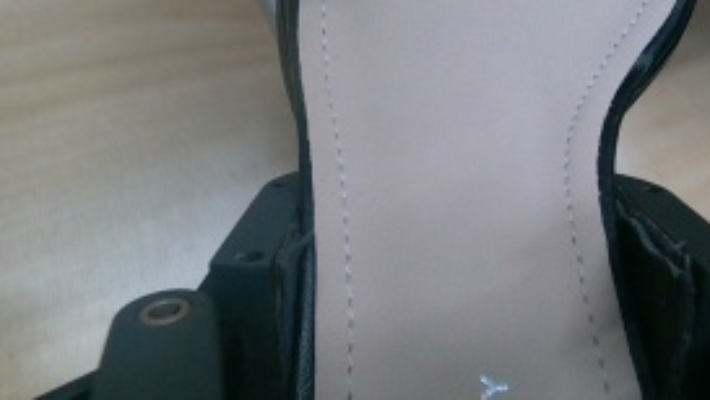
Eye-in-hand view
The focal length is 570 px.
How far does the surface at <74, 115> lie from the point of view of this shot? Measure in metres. About 0.168 m.
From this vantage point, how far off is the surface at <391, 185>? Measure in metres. About 0.089 m.
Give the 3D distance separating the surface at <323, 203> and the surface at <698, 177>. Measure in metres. About 0.160 m.
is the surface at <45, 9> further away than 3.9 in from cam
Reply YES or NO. YES.
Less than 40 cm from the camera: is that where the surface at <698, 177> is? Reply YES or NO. YES.
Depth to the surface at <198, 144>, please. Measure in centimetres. About 16.9 cm.
